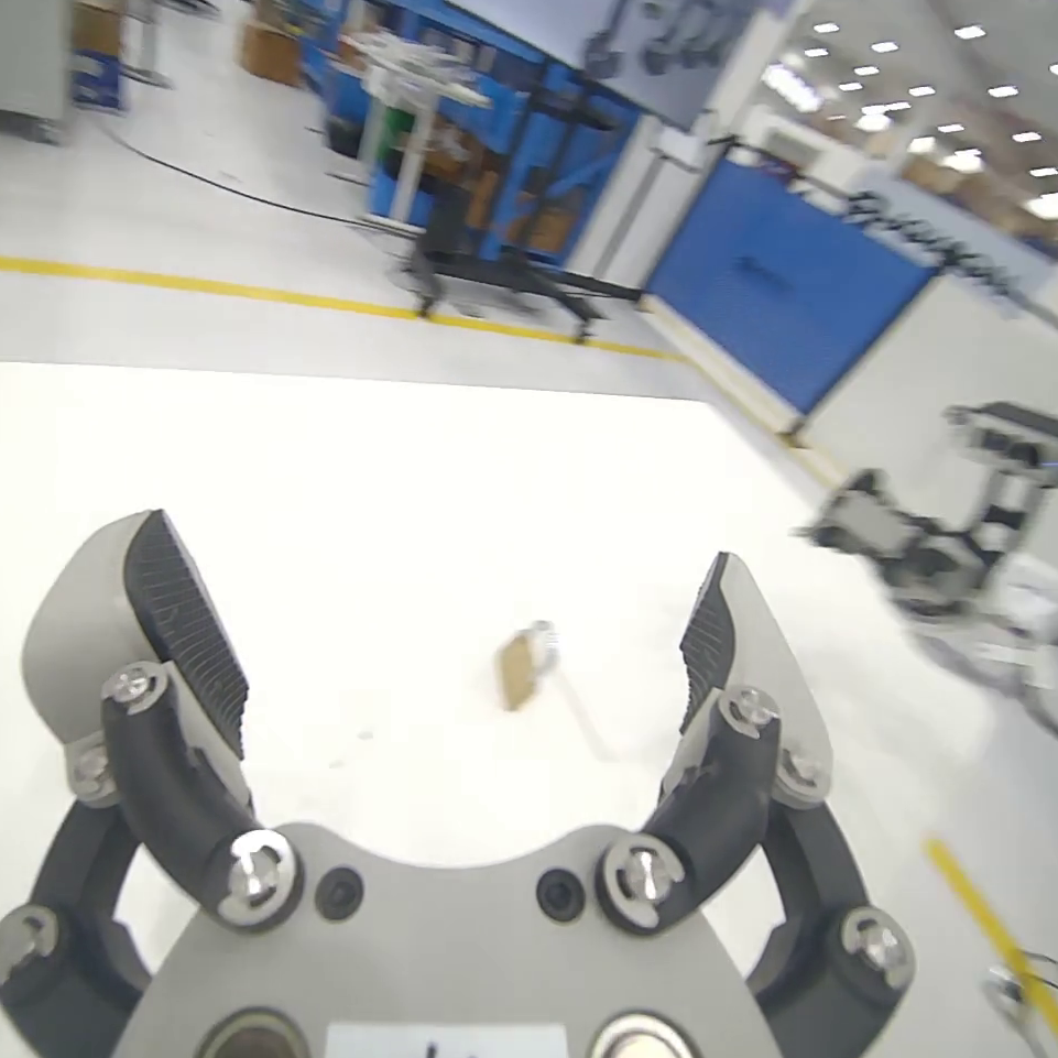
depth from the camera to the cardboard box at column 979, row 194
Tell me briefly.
Looks like 353 cm.
